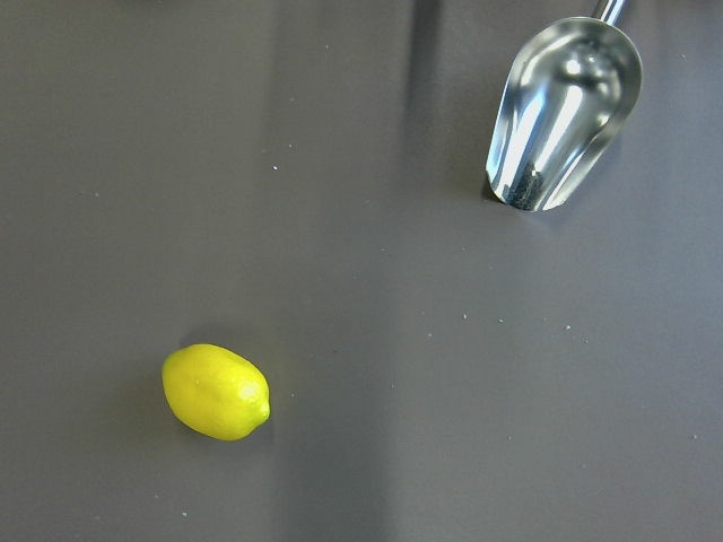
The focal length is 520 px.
What is the maximum extent of the lemon, in cm? No need to be exact. Around 9 centimetres long.
Where along the depth axis is the lemon, counting from the camera, in cm? No need to be exact. Maybe 38 centimetres.
How far should the jaws open to grab the lemon, in cm? No need to be exact. That'd be about 6 centimetres.
